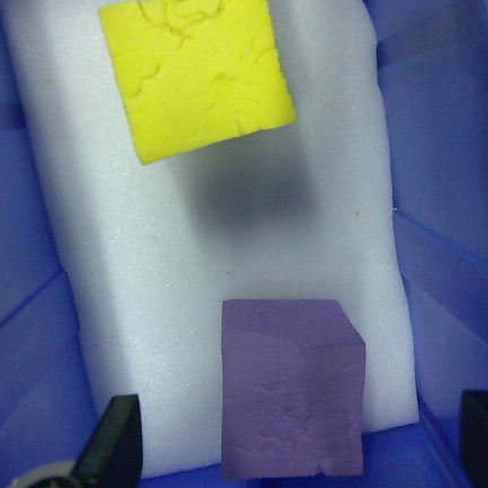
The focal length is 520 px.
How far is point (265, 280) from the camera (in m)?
0.261
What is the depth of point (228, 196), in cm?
25.3
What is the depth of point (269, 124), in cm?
19.1
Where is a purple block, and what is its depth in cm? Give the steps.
Pixel: (291, 386)
Edge pixels: (223, 390), (363, 390)
Size in pixels = 363 - 223 = 140 px
Actual size: about 6.0 cm
Distance = focal length * actual size / size in pixels = 520 * 6.0 / 140 = 22.3 cm
